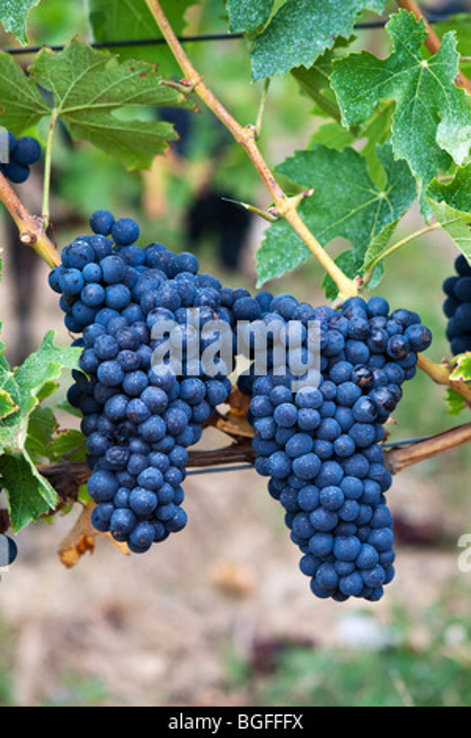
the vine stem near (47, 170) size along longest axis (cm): 5.9
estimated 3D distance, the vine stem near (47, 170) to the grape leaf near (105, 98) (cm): 5.6
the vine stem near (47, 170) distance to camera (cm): 64.9
